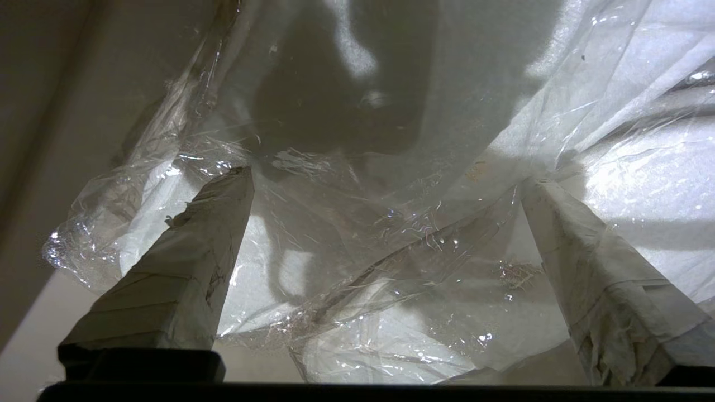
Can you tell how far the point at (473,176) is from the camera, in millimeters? 158 millimeters
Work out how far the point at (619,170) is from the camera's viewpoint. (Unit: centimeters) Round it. 16 centimeters
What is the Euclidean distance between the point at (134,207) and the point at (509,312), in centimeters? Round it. 18 centimeters
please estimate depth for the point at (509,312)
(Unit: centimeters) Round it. 17 centimeters
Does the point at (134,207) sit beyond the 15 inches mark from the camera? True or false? False
